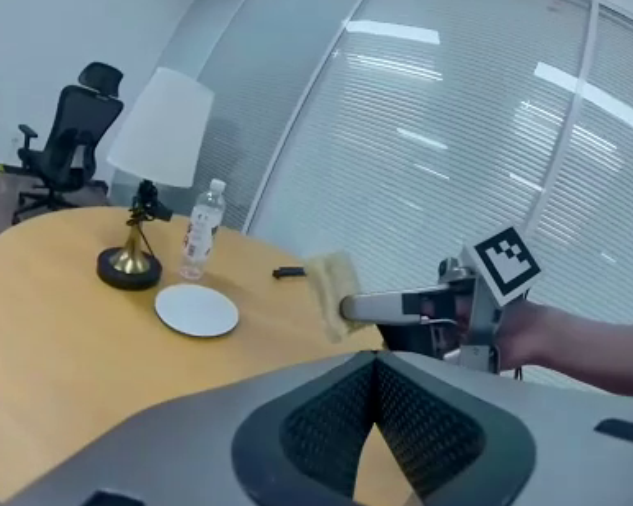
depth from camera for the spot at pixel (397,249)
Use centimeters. 88.5cm
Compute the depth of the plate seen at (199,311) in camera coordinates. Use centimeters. 47.1cm
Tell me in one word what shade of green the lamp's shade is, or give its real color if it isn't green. White
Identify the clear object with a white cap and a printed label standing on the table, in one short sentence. It is a plastic bottle.
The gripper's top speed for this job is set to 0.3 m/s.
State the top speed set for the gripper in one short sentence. The gripper's top speed is set to 0.3 m/s.
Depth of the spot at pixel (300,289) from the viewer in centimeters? 76.1cm
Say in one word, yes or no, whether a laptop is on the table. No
